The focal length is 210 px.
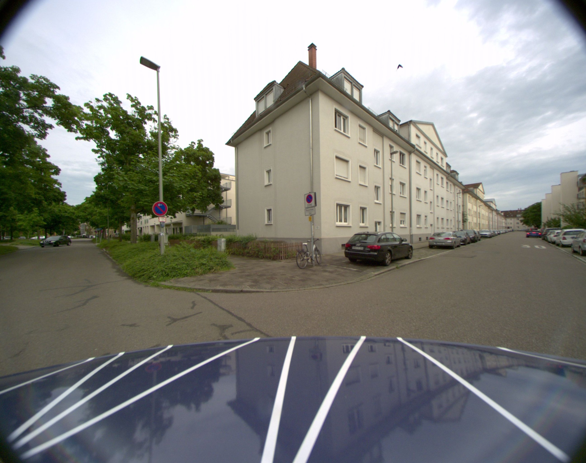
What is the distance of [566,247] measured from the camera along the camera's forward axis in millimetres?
18959

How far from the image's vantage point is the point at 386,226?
711 inches

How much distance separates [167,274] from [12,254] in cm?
2606

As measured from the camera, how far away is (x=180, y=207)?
466 inches

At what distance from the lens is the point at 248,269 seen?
29.0ft

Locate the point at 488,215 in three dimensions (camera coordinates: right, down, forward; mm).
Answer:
(72055, -6731, 76409)

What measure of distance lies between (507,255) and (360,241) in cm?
1094

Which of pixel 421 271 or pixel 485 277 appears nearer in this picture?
pixel 485 277

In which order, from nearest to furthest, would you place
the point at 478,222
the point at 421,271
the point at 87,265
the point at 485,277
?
the point at 485,277, the point at 421,271, the point at 87,265, the point at 478,222

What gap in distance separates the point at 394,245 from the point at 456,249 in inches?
485

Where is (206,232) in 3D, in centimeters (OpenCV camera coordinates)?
(-1103, -15, 2575)

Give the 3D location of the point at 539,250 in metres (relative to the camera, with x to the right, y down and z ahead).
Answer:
(19.57, 1.33, 16.37)

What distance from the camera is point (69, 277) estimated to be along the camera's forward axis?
27.7ft

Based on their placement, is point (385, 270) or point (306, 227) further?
point (306, 227)

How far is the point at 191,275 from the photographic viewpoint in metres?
7.31

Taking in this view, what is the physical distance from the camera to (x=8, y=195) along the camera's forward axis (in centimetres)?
2162

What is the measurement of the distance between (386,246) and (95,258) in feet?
66.9

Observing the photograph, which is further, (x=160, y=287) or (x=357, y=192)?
(x=357, y=192)

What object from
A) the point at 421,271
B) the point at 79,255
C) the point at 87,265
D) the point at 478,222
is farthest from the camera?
the point at 478,222

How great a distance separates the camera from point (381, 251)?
810 centimetres

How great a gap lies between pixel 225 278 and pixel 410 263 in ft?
28.2

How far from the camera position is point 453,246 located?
52.7ft

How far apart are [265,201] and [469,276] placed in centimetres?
1316
